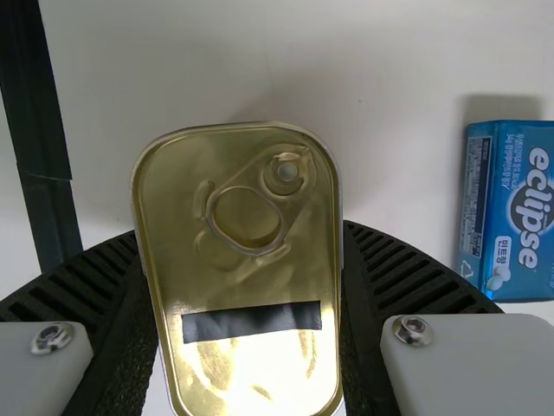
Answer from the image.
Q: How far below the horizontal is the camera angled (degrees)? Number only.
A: 79
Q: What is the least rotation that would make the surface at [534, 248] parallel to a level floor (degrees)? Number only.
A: 1
